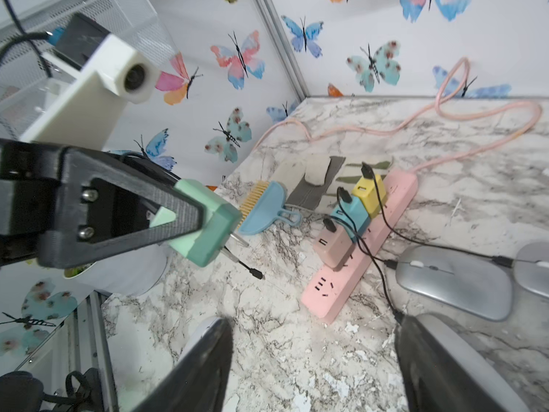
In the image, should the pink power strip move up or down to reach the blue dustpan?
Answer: Up.
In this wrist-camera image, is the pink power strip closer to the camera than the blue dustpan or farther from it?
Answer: Closer.
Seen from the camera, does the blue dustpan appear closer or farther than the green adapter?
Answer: Farther.
